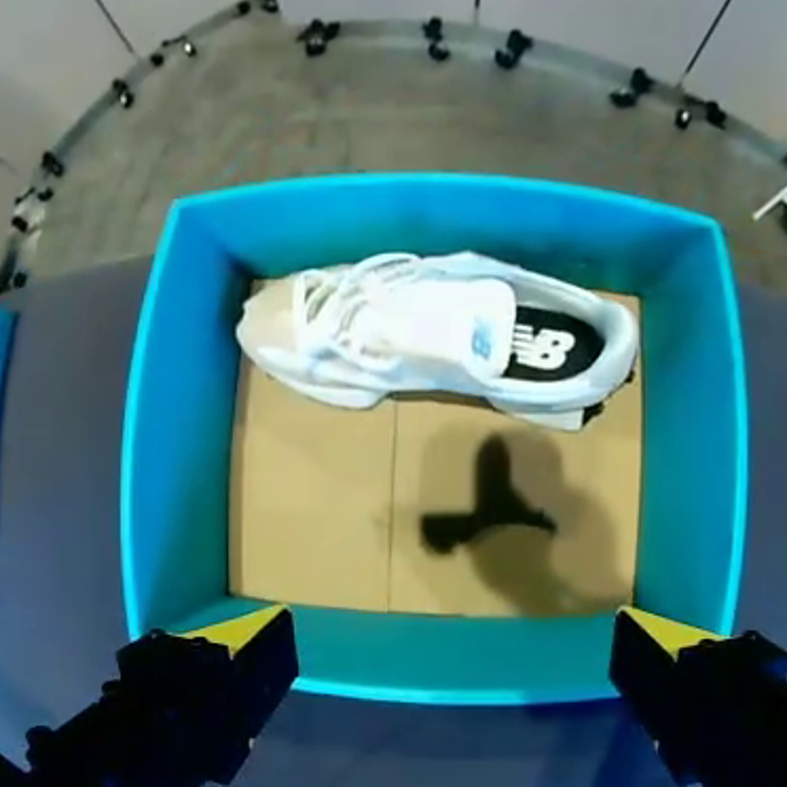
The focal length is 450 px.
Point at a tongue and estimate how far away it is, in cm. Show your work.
Position in the image: (455, 322)
Endpoints: (373, 328), (513, 328)
Span in the image = 513 - 373 = 140 px
Physical span ~ 9.0 cm
Distance from the camera = focal length * physical span / span in the image = 450 * 9.0 / 140 = 28.9 cm
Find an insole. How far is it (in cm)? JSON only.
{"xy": [559, 345], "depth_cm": 31.5}
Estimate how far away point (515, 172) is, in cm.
118.6
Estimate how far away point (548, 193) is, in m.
0.234
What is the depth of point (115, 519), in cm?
34.9
